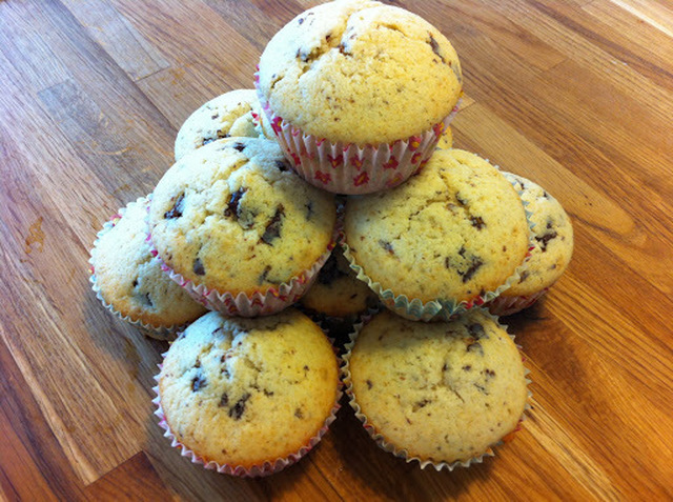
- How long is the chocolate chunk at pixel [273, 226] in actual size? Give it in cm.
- 1.5 centimeters
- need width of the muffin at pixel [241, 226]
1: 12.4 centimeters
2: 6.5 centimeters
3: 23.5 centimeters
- 2
